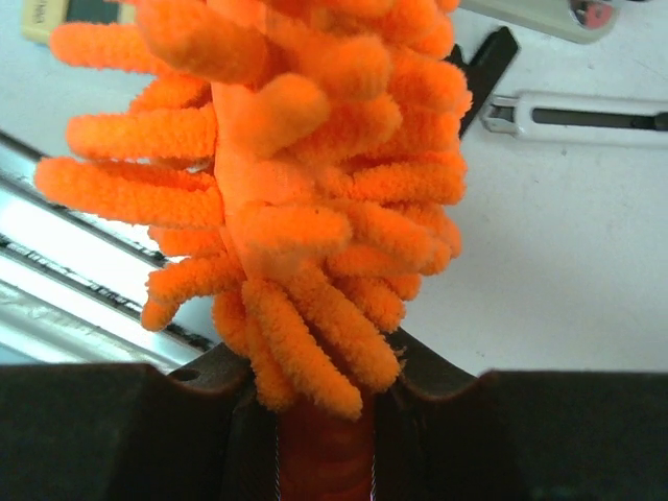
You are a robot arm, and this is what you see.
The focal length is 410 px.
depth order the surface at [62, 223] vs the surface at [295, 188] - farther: The surface at [62, 223]
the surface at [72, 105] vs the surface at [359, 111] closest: The surface at [359, 111]
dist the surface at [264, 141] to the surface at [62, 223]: 18.6 centimetres
